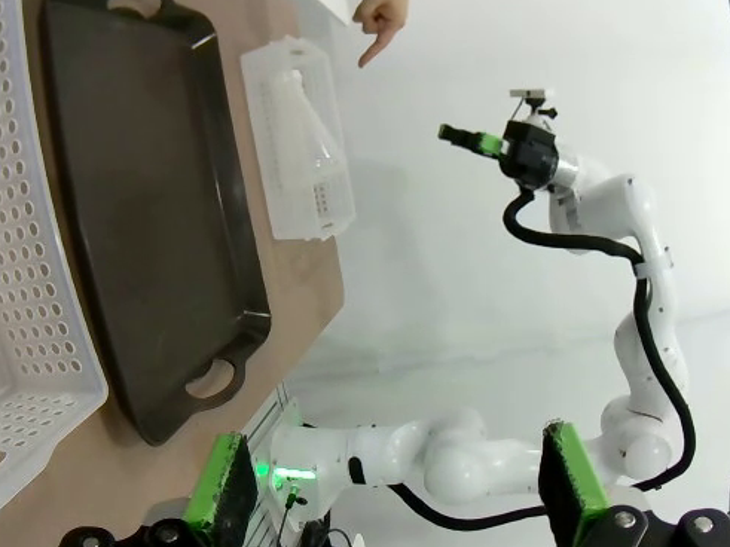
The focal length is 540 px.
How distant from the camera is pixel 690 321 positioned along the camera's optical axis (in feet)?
5.05

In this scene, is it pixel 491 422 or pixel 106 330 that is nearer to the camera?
pixel 106 330

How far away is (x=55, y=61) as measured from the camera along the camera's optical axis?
0.33 meters

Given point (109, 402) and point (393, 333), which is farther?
point (393, 333)

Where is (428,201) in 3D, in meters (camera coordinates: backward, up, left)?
(-1.659, 0.225, -0.198)

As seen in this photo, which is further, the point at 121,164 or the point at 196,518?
the point at 121,164

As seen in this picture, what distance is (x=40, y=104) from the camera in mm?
340

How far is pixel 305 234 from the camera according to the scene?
0.75m

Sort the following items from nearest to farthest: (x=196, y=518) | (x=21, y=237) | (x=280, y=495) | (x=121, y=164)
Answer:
(x=196, y=518) < (x=21, y=237) < (x=121, y=164) < (x=280, y=495)

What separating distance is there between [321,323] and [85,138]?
1.883 feet

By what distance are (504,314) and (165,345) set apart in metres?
1.39

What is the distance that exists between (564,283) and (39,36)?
159.1 cm

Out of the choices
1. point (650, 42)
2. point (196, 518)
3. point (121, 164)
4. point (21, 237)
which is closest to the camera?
point (196, 518)

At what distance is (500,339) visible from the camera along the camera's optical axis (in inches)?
68.21

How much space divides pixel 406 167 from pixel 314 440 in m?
0.95

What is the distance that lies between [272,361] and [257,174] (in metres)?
0.26

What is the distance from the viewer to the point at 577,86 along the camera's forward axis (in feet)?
4.80

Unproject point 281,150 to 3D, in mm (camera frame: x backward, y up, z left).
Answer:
(-715, 167, 113)

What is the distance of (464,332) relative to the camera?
175.0cm

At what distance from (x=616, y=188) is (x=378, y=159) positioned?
3.299 ft

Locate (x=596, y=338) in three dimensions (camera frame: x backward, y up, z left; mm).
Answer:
(-1654, -212, -762)

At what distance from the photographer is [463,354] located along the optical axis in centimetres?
176.9

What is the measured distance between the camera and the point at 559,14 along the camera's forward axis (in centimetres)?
141.8
